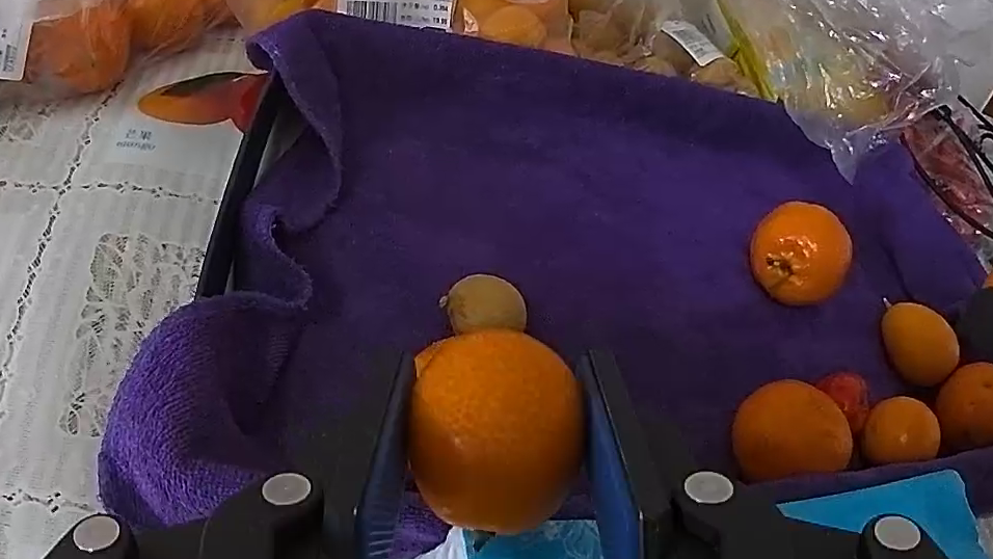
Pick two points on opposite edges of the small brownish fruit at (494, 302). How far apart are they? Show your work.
Real span ≈ 2.5 cm
Edge pixels: (443, 306), (525, 301)
Span in pixels = √((525 - 443)² + (306 - 301)²) = 82 px
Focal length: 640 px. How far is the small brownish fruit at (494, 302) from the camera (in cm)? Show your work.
Depth = focal length × real span / span in pixels = 640 × 2.5 / 82 = 19.5 cm
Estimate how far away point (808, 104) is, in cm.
27.6
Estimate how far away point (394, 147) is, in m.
0.26
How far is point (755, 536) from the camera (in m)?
0.07
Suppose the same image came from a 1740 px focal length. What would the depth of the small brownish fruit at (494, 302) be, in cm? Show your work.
Depth = focal length × real span / span in pixels = 1740 × 2.5 / 82 = 53.0 cm
